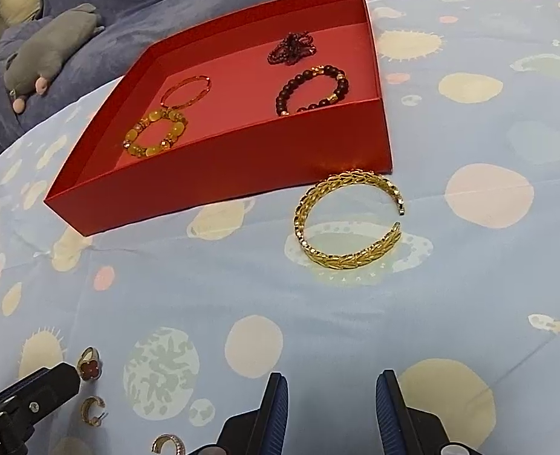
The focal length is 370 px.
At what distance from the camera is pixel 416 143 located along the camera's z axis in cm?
21.2

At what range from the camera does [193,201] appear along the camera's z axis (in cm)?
23.6

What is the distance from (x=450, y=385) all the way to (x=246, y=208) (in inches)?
5.85

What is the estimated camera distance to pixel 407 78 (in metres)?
0.259

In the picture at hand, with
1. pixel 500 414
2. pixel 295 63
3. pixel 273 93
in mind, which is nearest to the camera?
pixel 500 414

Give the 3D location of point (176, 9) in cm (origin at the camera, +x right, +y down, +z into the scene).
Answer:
(-30.7, -62.5, 90.7)

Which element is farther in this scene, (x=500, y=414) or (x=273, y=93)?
(x=273, y=93)

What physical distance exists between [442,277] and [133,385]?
16.6cm

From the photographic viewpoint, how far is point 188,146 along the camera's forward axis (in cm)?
19.8

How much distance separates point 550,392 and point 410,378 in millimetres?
59

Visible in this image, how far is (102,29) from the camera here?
1.177 metres

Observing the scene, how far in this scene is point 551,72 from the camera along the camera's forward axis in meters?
0.221

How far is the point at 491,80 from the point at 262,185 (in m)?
0.185

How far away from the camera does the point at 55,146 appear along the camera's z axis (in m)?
0.447

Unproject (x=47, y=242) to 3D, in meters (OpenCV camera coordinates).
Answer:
(-0.216, 0.004, 0.300)

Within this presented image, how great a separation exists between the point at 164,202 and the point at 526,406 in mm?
229

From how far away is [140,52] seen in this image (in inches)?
34.17

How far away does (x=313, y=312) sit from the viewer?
167 mm

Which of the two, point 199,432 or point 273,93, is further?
point 273,93

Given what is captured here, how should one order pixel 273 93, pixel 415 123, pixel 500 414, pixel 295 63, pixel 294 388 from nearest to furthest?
pixel 500 414
pixel 294 388
pixel 415 123
pixel 273 93
pixel 295 63

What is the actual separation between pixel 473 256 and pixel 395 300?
0.043 metres

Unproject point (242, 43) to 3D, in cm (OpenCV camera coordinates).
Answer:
(-4.7, -20.4, 37.8)
